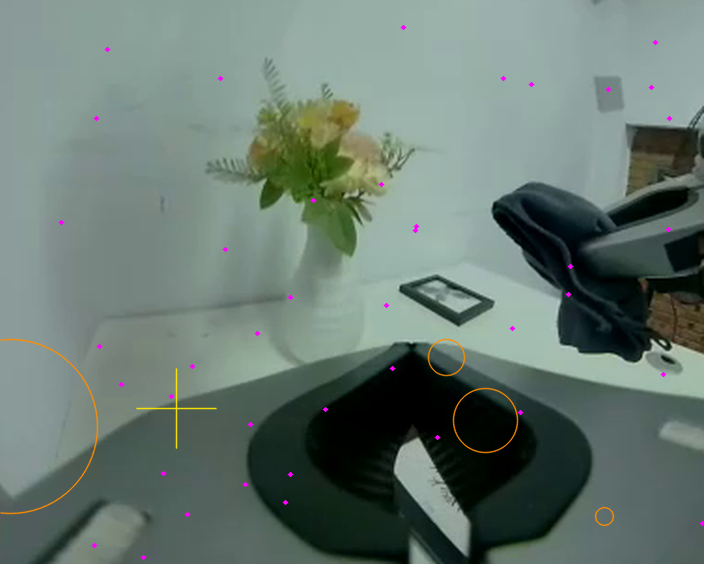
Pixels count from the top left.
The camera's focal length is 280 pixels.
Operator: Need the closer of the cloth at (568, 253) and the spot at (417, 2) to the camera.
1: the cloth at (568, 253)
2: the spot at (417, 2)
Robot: 1
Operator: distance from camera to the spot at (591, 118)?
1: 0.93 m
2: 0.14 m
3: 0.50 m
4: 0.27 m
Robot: 1
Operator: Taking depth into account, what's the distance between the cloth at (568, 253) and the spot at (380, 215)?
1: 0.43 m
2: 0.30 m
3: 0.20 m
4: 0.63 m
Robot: 1
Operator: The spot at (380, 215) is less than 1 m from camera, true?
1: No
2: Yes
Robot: 2
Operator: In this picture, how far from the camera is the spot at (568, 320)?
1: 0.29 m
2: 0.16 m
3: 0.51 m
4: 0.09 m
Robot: 2
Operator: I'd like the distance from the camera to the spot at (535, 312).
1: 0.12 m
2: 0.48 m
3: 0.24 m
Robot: 2
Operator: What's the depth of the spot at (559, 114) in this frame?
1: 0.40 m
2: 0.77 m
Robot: 2
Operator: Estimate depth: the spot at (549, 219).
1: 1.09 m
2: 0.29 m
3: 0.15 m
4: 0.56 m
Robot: 3
